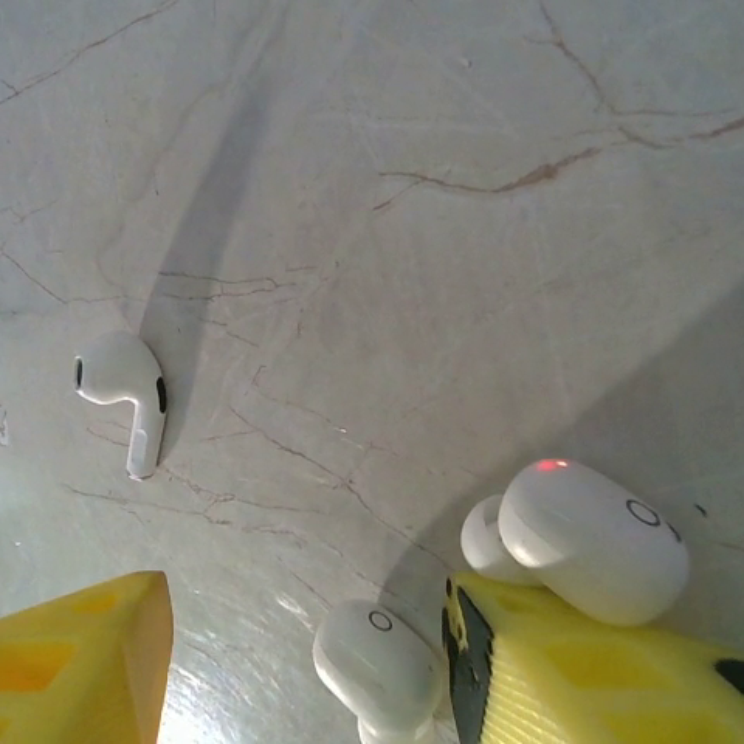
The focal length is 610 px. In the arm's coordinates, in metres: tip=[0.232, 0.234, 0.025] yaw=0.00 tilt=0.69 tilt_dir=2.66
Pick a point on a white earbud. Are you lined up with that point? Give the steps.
White earbud: at (374, 662)
Going straight down, the gripper lands at: (360, 564)
Error right in the picture ≈ 0.008 m
Error up in the picture ≈ -0.011 m
Picture right, in the arm's axes = (cos(yaw), sin(yaw)) = (cos(0.00), sin(0.00)) = (1.000, 0.000)
Picture up, in the arm's axes = (-sin(yaw), cos(yaw)) = (0.000, 1.000)
Move = error right · picture right + error up · picture up = 0.008 · (1.000, 0.000) + (-0.011) · (0.000, 1.000) = (0.008, -0.011) m
Target = tip + move = (0.232, 0.234) + (0.008, -0.011) = (0.240, 0.223) m
Distance to move = √(0.008² + (-0.011)²) = 0.014 m
Lined up (within 0.02 m)? 0.014 < 0.02, so yes
